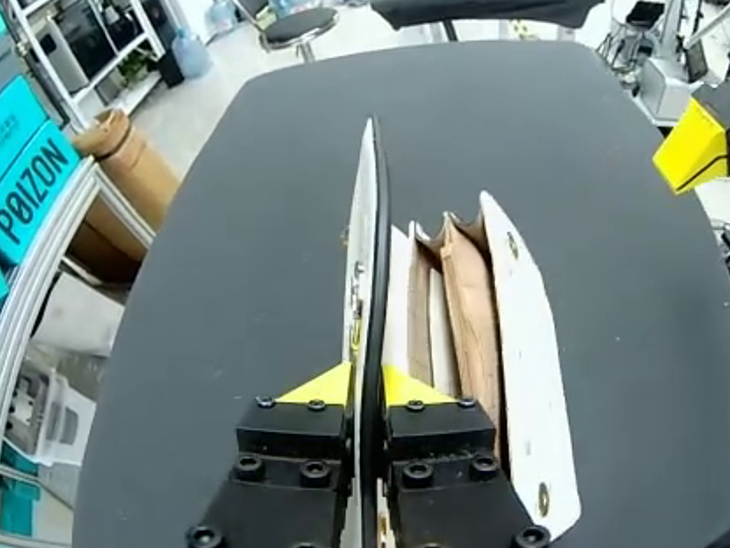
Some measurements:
**Depth estimate for the spot at [79, 23], please.**
1.85 m

**how far apart the spot at [130, 16] and the spot at [83, 273]**
2.81 m

**Where along the depth axis is the spot at [499, 109], counting from the camera?**
0.44 m

**depth of the spot at [83, 273]**
1.38 m

**how far is the spot at [160, 37] from the spot at [341, 129] in real life**
3.76 m

